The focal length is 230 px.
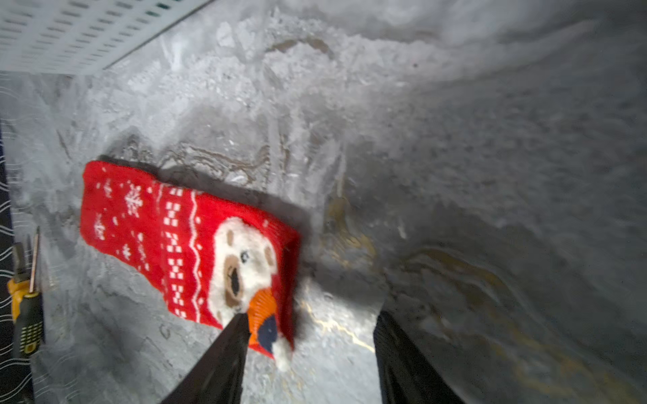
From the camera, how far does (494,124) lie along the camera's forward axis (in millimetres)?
73

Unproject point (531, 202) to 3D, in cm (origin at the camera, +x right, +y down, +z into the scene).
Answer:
(6.7, 0.1, 7.0)

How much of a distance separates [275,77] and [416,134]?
71 millimetres

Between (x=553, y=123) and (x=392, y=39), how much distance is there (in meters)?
0.057

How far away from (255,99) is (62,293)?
349 millimetres

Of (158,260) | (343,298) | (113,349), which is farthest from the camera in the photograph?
(113,349)

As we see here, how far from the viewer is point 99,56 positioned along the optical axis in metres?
0.167

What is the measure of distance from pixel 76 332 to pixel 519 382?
1.293 feet

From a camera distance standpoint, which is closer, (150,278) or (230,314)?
(230,314)

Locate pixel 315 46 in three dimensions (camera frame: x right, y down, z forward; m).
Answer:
(0.000, -0.063, 0.100)

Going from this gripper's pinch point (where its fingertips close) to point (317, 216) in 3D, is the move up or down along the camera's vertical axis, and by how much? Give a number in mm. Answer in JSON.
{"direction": "up", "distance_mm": 43}

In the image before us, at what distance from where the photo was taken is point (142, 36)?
0.495 feet

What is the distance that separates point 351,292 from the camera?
10.0cm

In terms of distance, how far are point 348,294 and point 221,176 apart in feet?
0.305

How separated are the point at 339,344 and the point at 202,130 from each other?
0.439 ft

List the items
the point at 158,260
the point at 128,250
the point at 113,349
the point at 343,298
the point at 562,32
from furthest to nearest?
1. the point at 113,349
2. the point at 128,250
3. the point at 158,260
4. the point at 343,298
5. the point at 562,32

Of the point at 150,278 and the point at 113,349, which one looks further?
the point at 113,349

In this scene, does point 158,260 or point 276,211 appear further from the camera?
point 158,260

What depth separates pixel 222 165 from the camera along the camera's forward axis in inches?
5.20

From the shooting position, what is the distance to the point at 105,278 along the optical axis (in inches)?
8.44

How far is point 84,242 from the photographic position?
9.10 inches

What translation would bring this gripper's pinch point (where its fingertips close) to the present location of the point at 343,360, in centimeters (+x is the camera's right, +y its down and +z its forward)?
(1.3, 1.8, 0.9)

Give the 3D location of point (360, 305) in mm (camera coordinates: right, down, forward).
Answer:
(20, 43, 98)

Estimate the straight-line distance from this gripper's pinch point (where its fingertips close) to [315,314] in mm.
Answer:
14

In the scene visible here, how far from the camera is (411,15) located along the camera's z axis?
82mm

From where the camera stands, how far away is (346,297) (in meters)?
0.101

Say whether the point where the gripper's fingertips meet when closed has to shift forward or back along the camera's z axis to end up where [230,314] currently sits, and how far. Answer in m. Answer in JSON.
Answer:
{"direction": "forward", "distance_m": 0.027}
